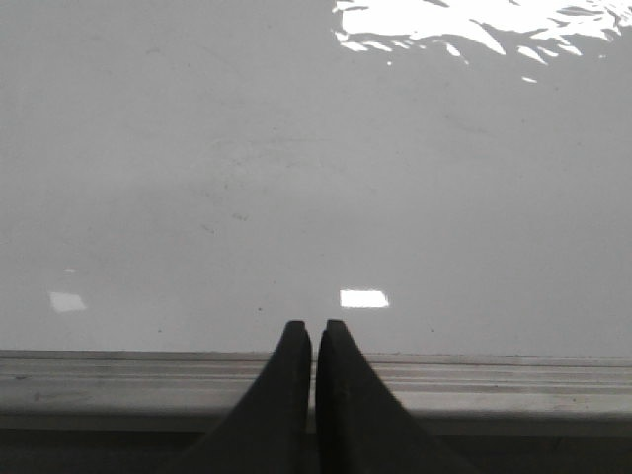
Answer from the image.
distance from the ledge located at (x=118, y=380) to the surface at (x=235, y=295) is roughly 0.048 meters
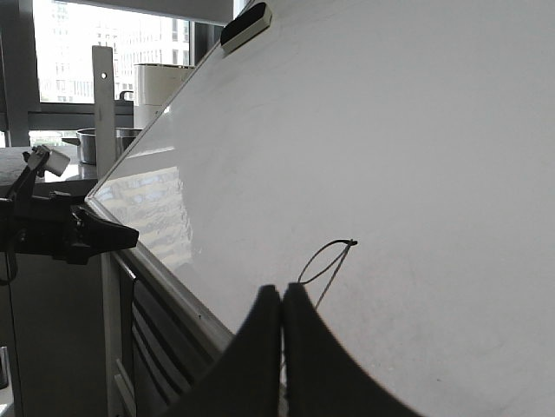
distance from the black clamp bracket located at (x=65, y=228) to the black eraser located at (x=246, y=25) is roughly 0.558 meters
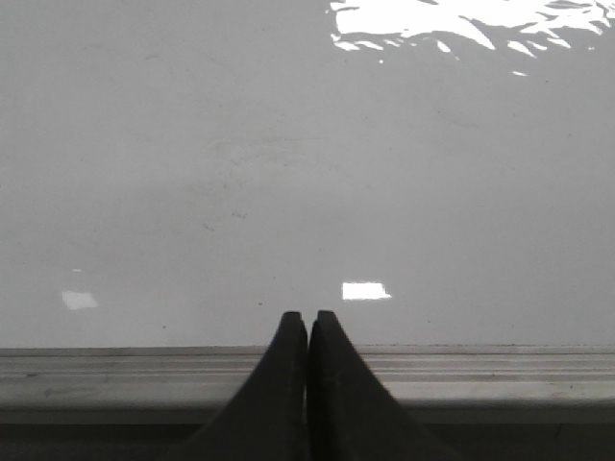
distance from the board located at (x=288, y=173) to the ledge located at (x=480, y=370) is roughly 0.100 meters
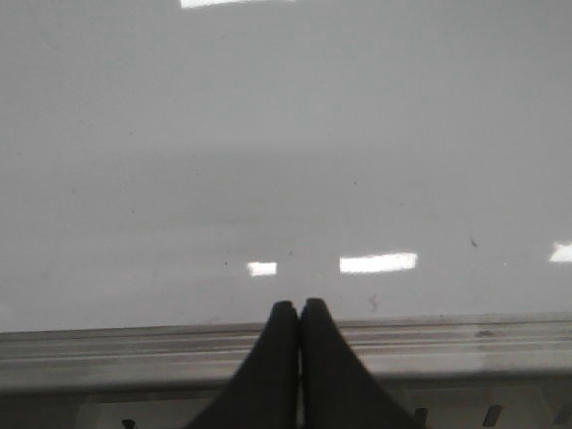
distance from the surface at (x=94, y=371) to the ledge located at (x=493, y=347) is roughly 0.135 meters
